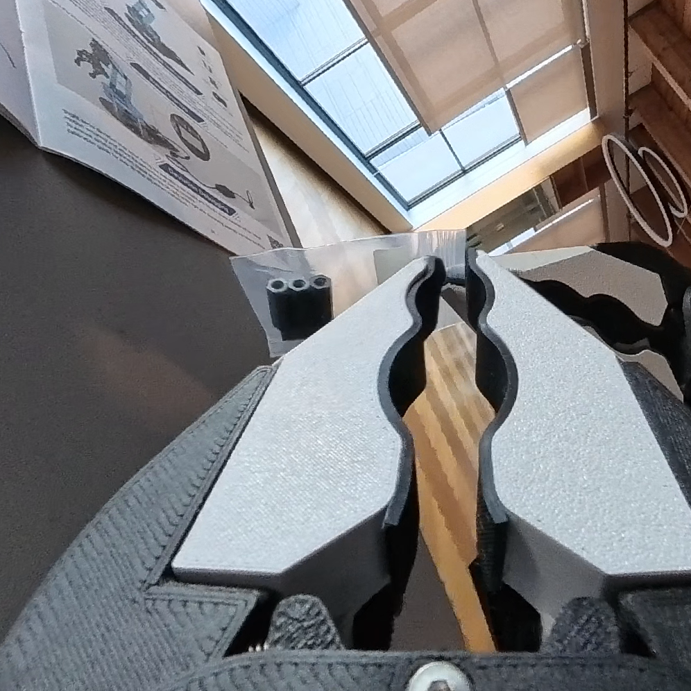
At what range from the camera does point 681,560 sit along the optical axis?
60 mm

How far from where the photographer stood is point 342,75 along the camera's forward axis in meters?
4.627

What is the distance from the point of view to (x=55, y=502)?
0.613 ft

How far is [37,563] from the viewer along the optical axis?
6.85 inches

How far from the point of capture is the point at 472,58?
14.906 ft

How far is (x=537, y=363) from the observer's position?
9.1 cm

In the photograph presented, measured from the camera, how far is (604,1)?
4.206 meters

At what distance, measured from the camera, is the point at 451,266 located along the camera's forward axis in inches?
5.53

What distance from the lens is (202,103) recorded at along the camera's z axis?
44.9 cm
